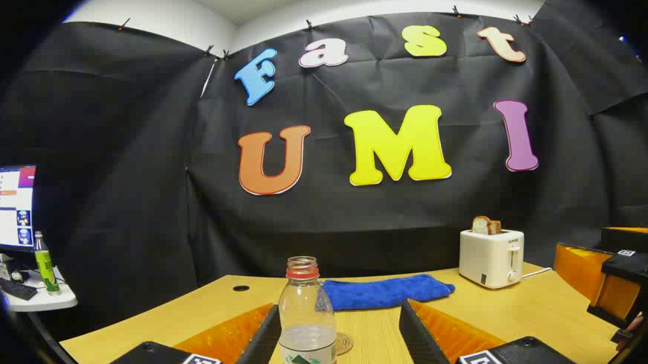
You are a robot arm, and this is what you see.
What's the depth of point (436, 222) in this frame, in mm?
648
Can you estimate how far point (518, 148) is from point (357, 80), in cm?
63.4
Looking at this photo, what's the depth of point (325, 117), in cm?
76.6
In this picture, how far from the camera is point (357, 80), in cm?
76.3
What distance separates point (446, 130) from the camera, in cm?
69.0
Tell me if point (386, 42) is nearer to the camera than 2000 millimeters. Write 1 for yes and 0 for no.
1
